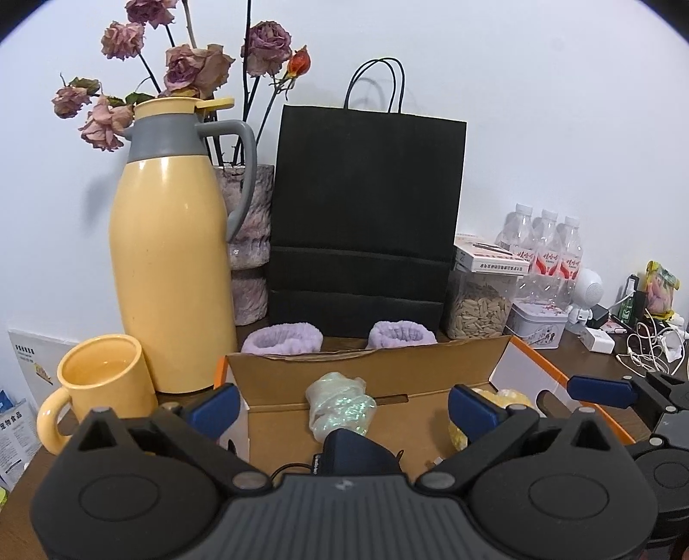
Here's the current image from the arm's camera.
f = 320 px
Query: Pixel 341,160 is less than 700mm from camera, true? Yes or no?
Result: Yes
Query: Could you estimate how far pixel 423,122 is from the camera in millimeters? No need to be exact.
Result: 362mm
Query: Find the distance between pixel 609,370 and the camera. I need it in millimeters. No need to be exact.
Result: 411mm
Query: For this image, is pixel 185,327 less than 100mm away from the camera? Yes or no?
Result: No
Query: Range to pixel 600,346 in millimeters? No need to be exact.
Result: 460mm
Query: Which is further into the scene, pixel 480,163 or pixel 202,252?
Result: Pixel 480,163
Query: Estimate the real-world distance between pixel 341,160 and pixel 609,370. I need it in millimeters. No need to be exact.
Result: 557mm
